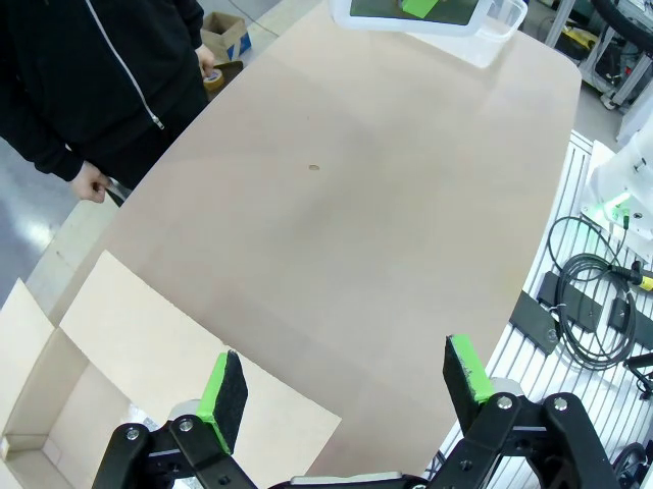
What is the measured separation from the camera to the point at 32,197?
156.2cm

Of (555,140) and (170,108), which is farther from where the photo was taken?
(170,108)

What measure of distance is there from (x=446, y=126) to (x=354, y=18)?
1.219 feet

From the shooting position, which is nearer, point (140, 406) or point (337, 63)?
point (140, 406)

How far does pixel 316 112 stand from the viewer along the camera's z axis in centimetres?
59.0

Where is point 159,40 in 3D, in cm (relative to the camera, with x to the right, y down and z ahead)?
(-30.1, -37.9, 55.0)

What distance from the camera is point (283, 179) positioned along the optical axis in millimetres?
549

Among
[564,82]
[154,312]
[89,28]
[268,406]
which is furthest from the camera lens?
[564,82]

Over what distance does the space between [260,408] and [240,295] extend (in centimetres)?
18.6

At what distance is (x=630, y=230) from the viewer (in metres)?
0.620

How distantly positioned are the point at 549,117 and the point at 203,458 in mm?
738

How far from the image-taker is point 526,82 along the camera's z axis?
60.9cm

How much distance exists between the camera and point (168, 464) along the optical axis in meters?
0.087

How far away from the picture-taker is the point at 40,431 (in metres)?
0.394

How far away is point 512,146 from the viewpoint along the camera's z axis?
1.828ft

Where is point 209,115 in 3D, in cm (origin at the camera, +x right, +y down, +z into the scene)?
(-20.3, -23.3, 60.0)

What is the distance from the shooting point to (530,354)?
0.578m

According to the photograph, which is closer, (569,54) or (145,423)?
(145,423)

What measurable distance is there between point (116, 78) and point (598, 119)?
7.688 ft

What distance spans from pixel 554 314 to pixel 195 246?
2.088 ft

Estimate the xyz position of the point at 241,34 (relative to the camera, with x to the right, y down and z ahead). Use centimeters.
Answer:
(-46.8, -119.5, 178.4)

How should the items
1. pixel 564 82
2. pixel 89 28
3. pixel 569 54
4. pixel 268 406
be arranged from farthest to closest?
1. pixel 569 54
2. pixel 564 82
3. pixel 89 28
4. pixel 268 406

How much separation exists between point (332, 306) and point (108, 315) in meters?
0.283
